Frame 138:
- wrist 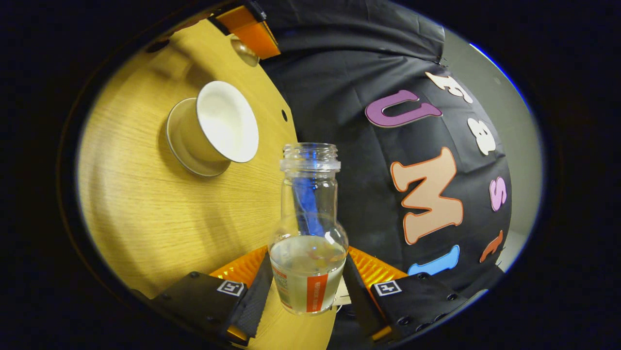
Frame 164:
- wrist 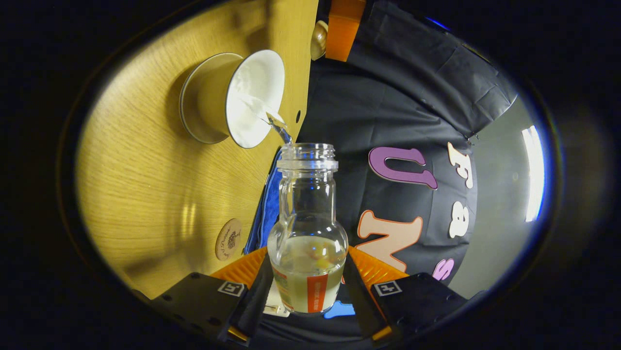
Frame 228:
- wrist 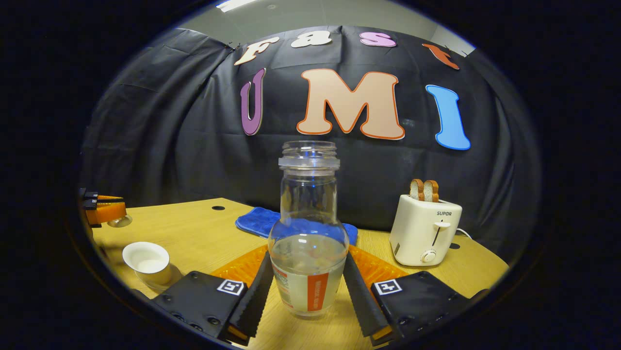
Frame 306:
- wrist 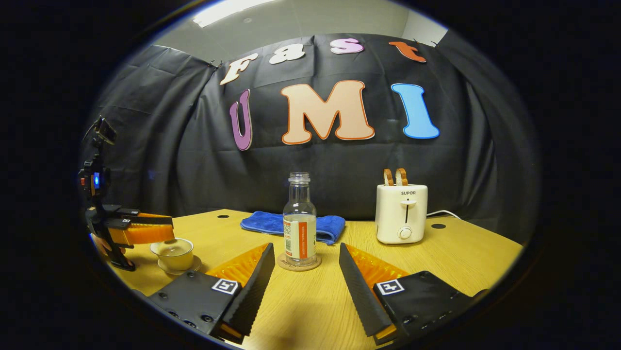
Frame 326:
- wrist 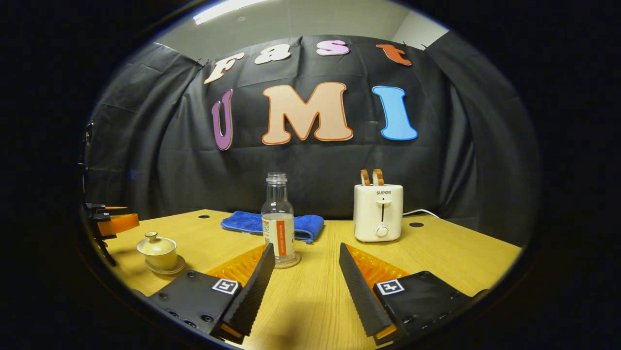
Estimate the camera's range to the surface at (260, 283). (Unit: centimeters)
8.2 centimetres

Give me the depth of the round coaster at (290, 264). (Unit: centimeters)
27.5 centimetres

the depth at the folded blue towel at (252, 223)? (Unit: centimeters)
46.5 centimetres

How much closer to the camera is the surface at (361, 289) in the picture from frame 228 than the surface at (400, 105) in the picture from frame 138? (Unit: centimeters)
50.8 centimetres

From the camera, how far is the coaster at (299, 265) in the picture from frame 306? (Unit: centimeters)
26.7 centimetres

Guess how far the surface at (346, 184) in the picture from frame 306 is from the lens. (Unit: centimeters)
57.3 centimetres

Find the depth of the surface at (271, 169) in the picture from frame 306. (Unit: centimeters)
67.7 centimetres

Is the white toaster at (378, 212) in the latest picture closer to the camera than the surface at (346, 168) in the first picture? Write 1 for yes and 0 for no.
1

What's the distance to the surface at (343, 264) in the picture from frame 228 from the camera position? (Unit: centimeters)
10.2 centimetres

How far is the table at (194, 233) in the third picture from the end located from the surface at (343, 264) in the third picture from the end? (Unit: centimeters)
42.0 centimetres

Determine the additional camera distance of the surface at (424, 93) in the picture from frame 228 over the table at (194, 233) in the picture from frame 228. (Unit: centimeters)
5.3 centimetres

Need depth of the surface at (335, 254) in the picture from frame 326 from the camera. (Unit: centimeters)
32.0 centimetres

